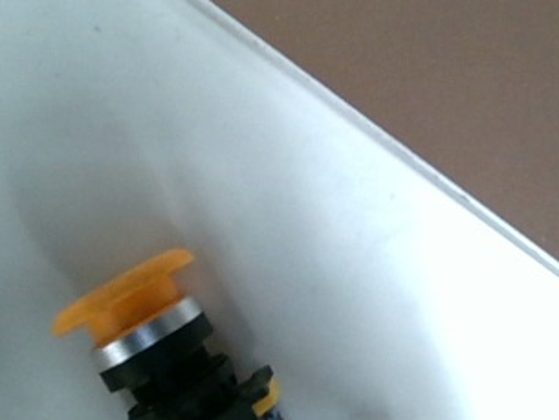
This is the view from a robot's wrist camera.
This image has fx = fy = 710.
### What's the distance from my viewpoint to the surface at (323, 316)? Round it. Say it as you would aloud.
twenty centimetres

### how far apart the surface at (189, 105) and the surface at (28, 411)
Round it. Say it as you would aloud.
ten centimetres

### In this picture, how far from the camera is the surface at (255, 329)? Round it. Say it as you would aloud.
twenty centimetres

